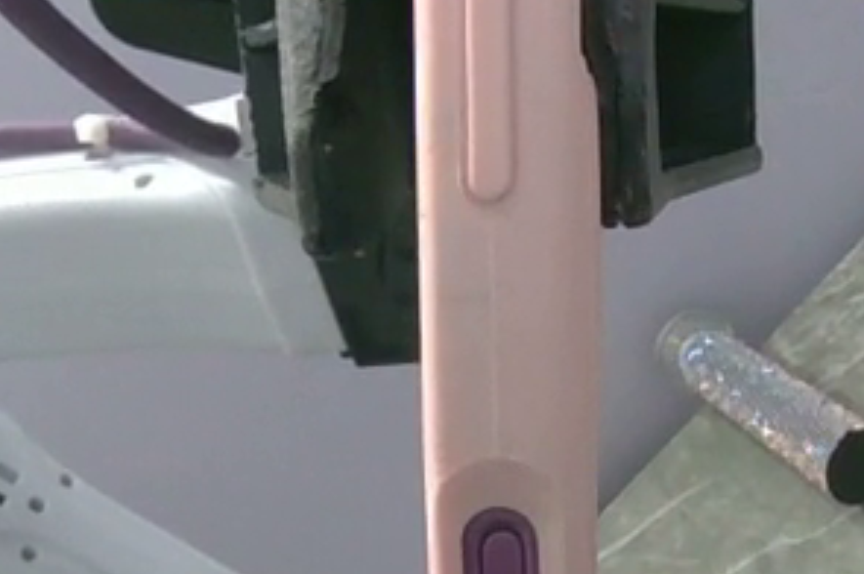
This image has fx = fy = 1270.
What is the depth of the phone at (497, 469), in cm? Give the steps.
Physical size ≈ 1.2 cm
Opposite edges: (425, 471), (594, 468)
Size in pixels = √((594 − 425)² + (471 − 468)²) = 169 px
Distance = focal length × physical size ÷ size in pixels = 1270 × 1.2 ÷ 169 = 9.0 cm
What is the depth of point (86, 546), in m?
0.445
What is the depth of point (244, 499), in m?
0.789
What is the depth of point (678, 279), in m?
0.767
